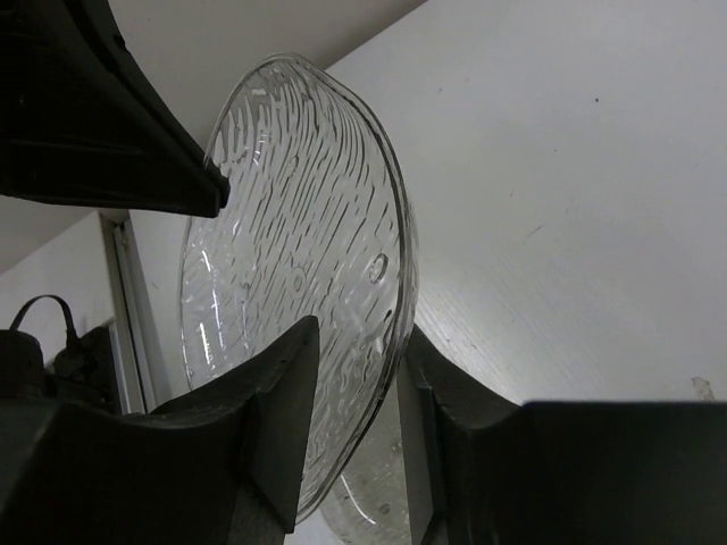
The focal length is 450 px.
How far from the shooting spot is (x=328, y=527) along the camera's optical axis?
1.111 ft

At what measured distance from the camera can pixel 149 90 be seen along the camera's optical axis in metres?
0.192

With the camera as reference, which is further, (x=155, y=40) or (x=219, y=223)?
(x=155, y=40)

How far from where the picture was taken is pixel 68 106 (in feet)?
0.552

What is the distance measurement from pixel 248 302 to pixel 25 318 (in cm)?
55.2

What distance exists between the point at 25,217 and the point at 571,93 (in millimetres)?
682

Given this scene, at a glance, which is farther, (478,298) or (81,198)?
(478,298)

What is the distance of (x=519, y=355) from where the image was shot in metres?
0.349

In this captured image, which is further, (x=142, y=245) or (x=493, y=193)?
(x=142, y=245)

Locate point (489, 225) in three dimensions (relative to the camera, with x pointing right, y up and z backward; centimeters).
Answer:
(10.6, 4.0, -40.9)

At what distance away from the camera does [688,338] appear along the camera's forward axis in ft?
1.033

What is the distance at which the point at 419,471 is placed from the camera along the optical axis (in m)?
0.082

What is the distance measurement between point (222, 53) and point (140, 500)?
600 mm

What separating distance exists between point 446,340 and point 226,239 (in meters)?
0.230

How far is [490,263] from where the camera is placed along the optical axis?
1.284ft

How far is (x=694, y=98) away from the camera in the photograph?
397 millimetres

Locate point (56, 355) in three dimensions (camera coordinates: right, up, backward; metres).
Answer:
(-0.368, -0.101, -0.511)

